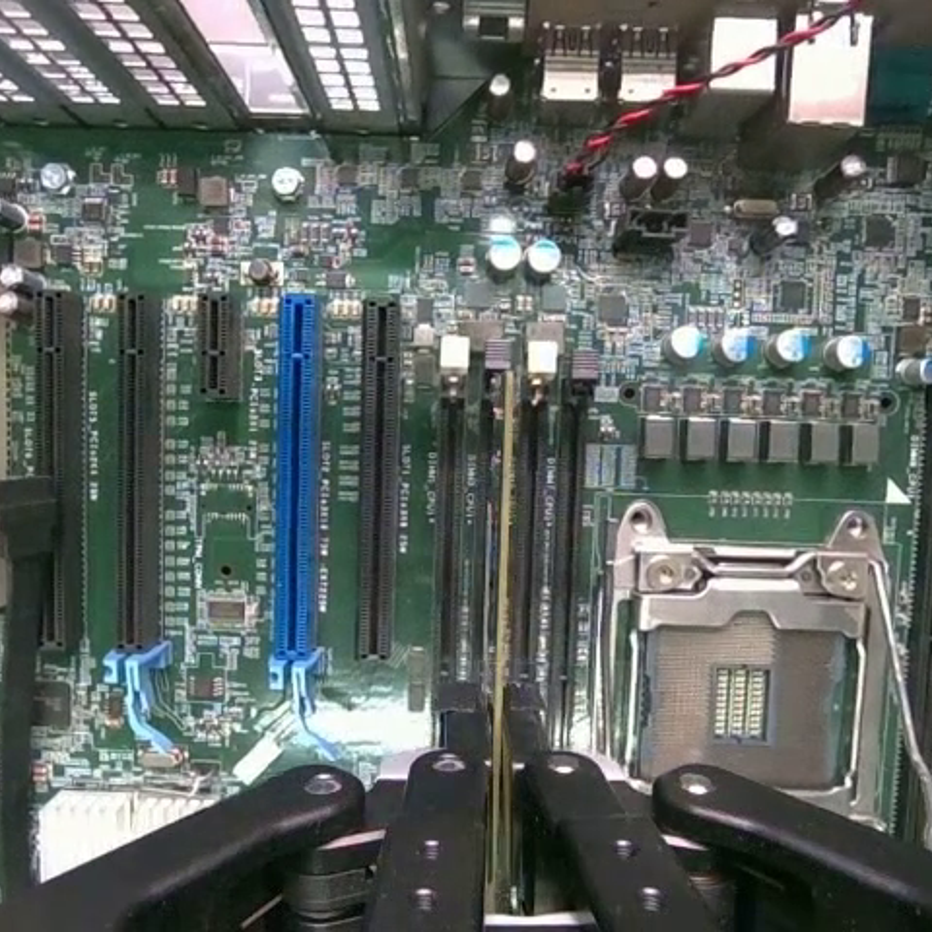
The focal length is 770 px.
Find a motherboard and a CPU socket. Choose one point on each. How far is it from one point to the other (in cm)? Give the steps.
Motherboard: at (748, 216), depth ≈ 19.2 cm
CPU socket: at (748, 682), depth ≈ 20.0 cm
Gap in the image plane ≈ 12.0 cm
Depth gap = 20.0 − 19.2 = 0.8 cm
Distance = √(gap in the image plane² + depth gap²) = √(12.0² + 0.8²) = 12.0 cm
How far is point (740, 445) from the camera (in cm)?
19.1
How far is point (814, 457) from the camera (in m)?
0.191
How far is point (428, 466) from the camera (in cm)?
19.8
